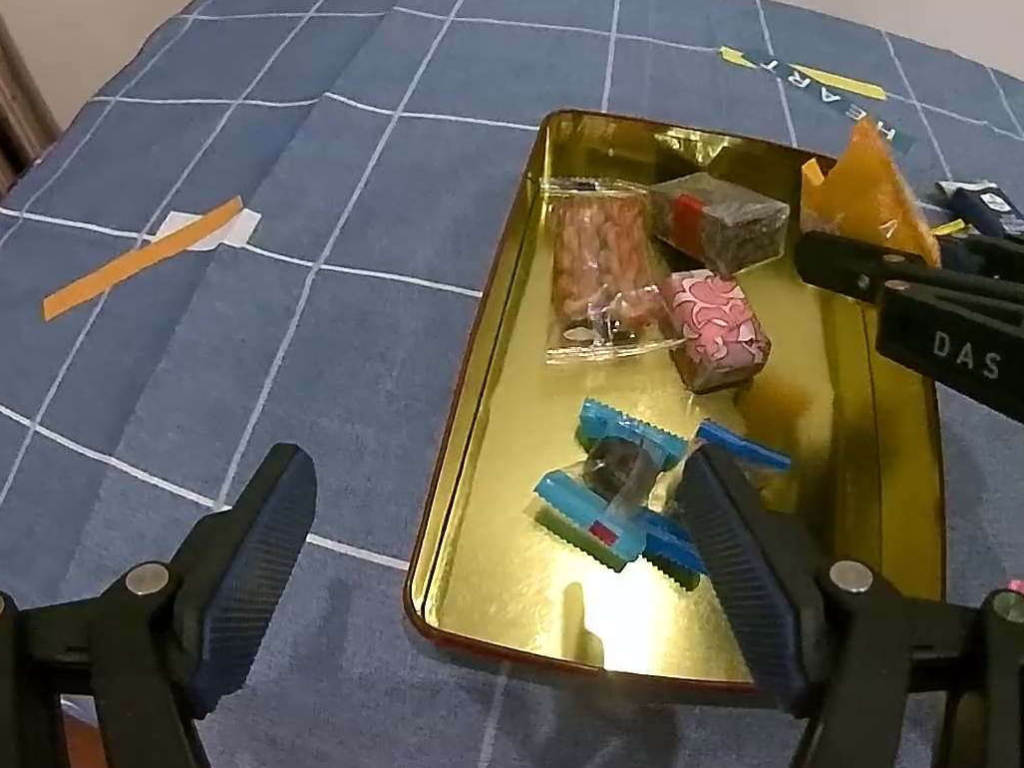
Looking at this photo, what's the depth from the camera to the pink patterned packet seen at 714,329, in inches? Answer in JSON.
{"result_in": 9}
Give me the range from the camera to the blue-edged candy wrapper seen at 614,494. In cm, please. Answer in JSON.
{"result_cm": 20}
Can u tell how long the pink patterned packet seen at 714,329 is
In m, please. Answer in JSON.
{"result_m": 0.05}
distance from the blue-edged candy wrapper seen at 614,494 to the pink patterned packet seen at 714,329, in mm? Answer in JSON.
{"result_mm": 81}
